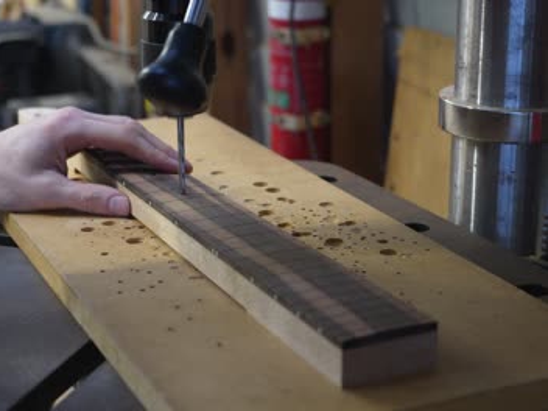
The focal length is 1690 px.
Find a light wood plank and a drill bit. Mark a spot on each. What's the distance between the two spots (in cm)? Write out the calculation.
Light wood plank: pixel (279, 279), depth ≈ 123.2 cm
Drill bit: pixel (182, 158), depth ≈ 140.7 cm
Offset in the image plane ≈ 11.7 cm
Depth offset = 140.7 − 123.2 = 17.5 cm
Total distance = √(offset in the image plane² + depth offset²) = √(11.7² + 17.5²) = 21.1 cm
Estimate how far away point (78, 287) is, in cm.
129.5
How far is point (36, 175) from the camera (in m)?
1.476
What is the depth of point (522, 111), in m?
1.370
